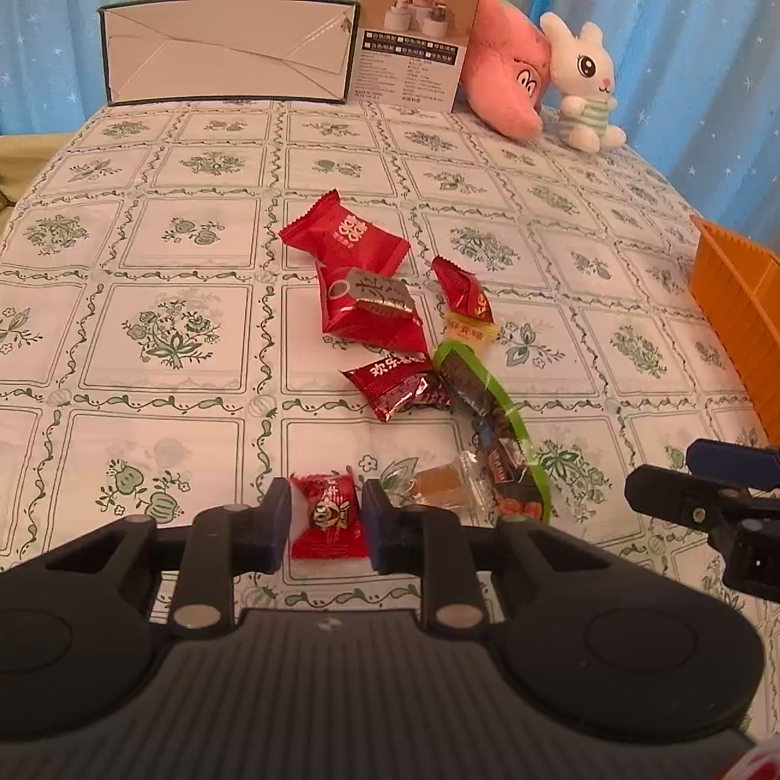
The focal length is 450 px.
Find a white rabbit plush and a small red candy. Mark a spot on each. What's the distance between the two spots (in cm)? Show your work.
White rabbit plush: pixel (581, 66), depth ~ 38.6 cm
Small red candy: pixel (335, 534), depth ~ 16.5 cm
Gap in the image plane ~ 54.4 cm
Depth gap = 38.6 - 16.5 = 22.1 cm
Total distance = sqrt(gap in the image plane**2 + depth gap**2) = sqrt(54.4**2 + 22.1**2) = 58.7 cm
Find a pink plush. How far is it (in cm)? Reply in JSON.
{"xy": [505, 77], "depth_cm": 41.9}
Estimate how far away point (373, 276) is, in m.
0.223
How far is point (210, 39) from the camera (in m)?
0.363
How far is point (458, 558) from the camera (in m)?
0.077
